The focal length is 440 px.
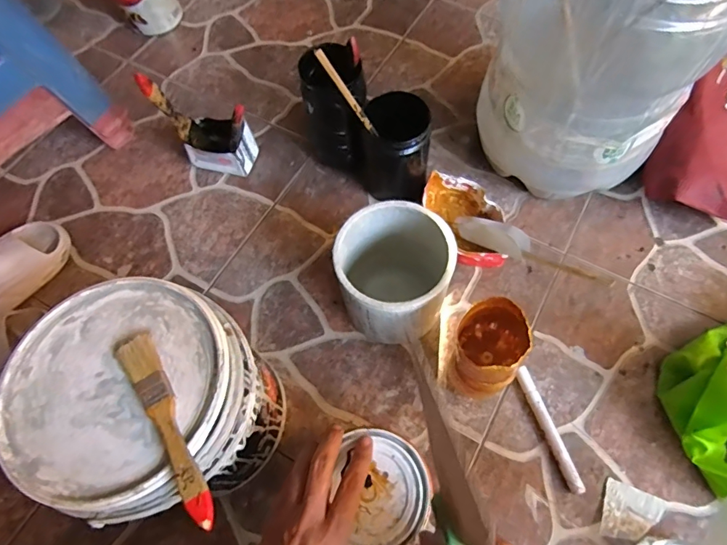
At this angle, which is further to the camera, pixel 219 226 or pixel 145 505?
pixel 219 226

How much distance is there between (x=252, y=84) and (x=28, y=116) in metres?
0.326

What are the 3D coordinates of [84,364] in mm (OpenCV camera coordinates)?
(-228, 75, 373)

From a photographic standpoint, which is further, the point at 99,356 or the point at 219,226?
the point at 219,226

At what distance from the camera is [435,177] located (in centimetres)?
62.3

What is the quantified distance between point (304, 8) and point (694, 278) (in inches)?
32.13

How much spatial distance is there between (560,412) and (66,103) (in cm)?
76.8

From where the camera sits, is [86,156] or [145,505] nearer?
[145,505]

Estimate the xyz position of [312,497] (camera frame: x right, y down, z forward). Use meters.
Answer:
(-0.038, 0.170, 0.333)

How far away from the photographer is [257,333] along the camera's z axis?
1.879 feet

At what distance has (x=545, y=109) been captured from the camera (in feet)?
1.559

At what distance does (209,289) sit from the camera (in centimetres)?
60.8

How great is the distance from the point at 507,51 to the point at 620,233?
11.87 inches

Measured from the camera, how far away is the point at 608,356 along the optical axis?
0.532m

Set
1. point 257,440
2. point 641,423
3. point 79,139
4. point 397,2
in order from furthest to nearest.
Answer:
point 397,2, point 79,139, point 641,423, point 257,440

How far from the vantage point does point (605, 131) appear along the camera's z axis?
1.545 ft

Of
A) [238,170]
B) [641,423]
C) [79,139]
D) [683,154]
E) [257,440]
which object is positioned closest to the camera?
[257,440]

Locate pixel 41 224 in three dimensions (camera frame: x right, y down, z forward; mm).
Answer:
(-448, -67, 644)

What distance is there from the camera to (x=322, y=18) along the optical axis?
0.847 metres

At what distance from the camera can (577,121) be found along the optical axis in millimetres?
470

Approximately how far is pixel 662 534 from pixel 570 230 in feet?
1.238

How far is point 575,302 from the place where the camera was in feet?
1.849

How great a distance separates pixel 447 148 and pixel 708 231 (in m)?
0.390
